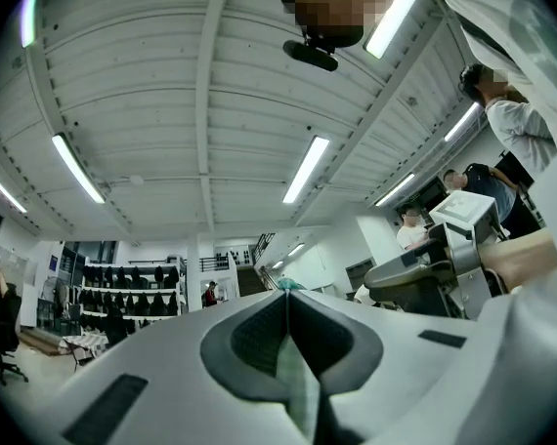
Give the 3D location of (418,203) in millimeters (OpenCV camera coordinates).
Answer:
(4962, -652, 3980)

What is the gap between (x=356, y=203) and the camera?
3.788 m

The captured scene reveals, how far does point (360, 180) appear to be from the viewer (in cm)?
302.9

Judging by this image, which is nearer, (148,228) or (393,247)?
(148,228)

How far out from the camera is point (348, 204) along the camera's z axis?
3.637m

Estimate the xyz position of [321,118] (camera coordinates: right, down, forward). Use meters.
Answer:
(0.551, -1.382, 1.661)

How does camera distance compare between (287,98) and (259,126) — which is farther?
(259,126)

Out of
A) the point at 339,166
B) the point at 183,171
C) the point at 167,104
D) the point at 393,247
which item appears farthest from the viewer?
the point at 393,247

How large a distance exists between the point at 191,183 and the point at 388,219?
5.179m

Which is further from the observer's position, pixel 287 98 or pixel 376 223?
pixel 376 223

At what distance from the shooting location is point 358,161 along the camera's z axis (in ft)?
8.146

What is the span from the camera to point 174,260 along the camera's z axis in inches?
90.51

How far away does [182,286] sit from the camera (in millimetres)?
2358

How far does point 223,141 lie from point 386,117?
2.477 meters

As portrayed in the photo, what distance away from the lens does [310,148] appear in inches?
62.40

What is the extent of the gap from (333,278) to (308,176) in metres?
3.420

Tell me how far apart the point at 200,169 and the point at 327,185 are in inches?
84.07

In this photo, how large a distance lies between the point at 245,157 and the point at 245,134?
0.366 metres

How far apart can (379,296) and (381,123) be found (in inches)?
109.21

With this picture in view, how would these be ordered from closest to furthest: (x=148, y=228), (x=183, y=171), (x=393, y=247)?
(x=183, y=171), (x=148, y=228), (x=393, y=247)

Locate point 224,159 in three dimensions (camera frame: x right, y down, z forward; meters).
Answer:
(-0.774, -0.888, 1.938)

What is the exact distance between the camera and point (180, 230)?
2.942m

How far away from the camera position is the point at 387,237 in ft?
11.377
